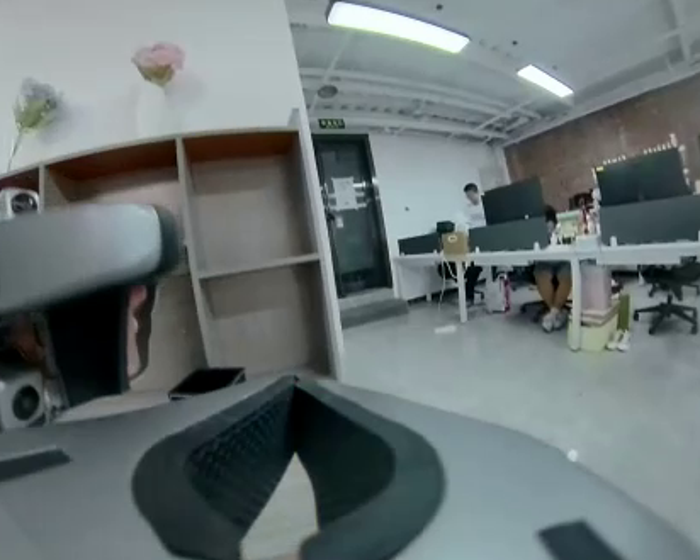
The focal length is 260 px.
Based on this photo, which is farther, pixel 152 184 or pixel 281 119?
pixel 281 119

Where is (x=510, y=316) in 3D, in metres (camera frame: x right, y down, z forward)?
(1.779, 0.421, 2.700)

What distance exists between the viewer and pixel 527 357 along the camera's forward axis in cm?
182.1

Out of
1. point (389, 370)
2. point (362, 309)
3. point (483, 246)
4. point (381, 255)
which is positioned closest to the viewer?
point (389, 370)

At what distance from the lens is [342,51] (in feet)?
6.286

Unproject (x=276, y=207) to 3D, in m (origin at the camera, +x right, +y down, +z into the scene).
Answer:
(-0.177, -0.175, 0.586)

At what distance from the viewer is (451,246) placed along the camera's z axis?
102.82 inches

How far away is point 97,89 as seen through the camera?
37.0 centimetres

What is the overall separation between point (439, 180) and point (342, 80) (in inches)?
88.32

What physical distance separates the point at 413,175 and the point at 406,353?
8.801 feet

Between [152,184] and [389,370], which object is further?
[389,370]

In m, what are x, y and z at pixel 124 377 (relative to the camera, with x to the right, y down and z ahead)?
(-0.113, 0.054, 0.099)

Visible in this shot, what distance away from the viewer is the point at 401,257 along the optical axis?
11.190 feet

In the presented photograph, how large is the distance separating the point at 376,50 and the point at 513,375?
2.998 metres

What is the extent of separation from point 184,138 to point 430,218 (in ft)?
12.689

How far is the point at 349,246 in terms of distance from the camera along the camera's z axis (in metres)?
3.516

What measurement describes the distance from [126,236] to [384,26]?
2.094 meters

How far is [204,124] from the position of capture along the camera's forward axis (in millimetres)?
516

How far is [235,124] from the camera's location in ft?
1.800

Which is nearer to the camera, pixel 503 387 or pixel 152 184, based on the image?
pixel 152 184

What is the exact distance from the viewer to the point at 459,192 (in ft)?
13.230

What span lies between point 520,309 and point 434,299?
1.274 meters

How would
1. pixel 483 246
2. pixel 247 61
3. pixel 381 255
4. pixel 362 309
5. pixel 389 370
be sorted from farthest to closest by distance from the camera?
pixel 381 255
pixel 362 309
pixel 483 246
pixel 389 370
pixel 247 61
